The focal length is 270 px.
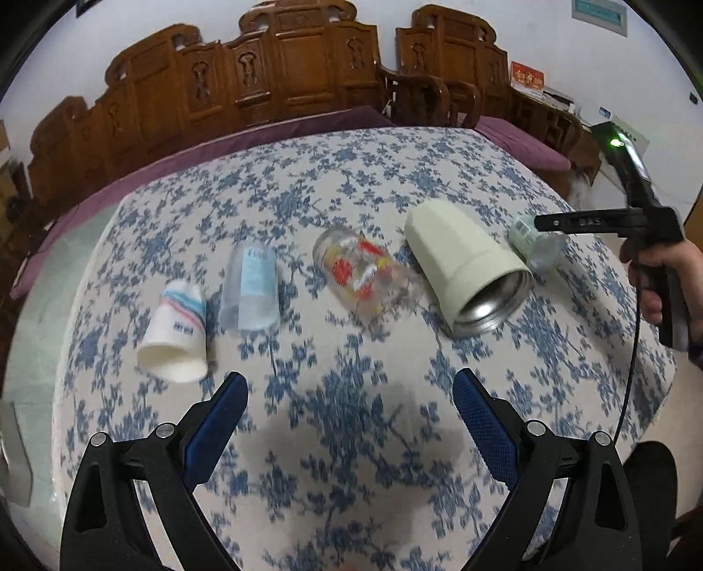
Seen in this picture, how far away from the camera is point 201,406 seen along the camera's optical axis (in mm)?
83

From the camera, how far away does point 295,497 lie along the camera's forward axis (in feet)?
0.556

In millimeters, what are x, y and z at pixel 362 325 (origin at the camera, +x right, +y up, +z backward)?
(11, -26, -262)

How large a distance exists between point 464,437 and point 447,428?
1.7 centimetres

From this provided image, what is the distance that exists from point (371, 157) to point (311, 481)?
0.523 m

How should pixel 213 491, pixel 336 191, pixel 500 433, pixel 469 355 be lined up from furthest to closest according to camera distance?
pixel 336 191 > pixel 469 355 > pixel 213 491 > pixel 500 433

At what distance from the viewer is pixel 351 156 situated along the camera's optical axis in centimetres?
48.2

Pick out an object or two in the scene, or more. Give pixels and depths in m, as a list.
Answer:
- blue label (251, 288): 0.226 m
- floral tablecloth (351, 439): 0.199 m
- white paper cup (175, 331): 0.196 m
- large cream steel-lined tumbler (466, 272): 0.202 m

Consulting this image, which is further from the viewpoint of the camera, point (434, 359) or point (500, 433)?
point (434, 359)

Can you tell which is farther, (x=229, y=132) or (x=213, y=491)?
(x=229, y=132)

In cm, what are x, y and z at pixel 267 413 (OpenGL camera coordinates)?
(-7.3, -9.9, -21.2)

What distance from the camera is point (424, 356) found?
24.1 cm

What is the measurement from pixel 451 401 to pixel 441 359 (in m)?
0.042

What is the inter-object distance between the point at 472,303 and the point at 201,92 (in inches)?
52.64

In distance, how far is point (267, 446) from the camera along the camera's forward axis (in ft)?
0.638

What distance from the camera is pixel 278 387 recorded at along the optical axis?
22.6 cm

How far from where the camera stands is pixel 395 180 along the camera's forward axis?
42.1cm

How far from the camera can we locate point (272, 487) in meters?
0.173
